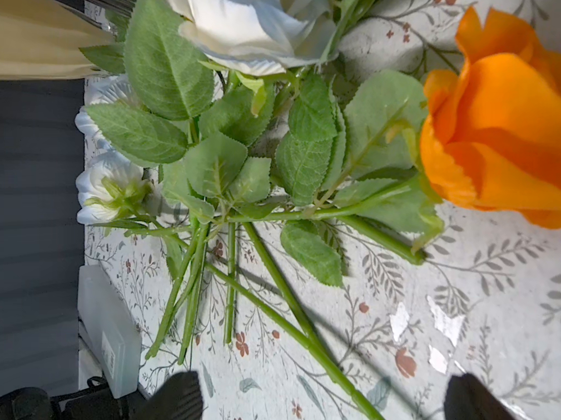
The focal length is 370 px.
How far is it from the fingertips to the orange rose at column 525, row 143? Round it. Use a full sentence.
=> The gap from the gripper tips to the orange rose at column 525, row 143 is around 0.08 meters.
How far is it from the fingertips to the stem at column 355, row 221? Round it. Use a full sentence.
=> The gap from the gripper tips to the stem at column 355, row 221 is around 0.11 meters.
